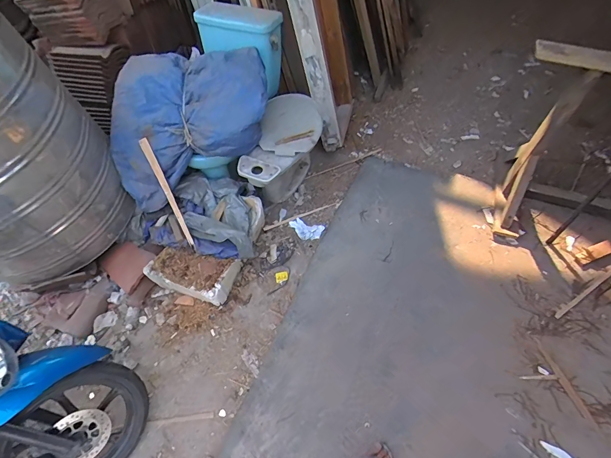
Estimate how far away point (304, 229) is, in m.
1.753
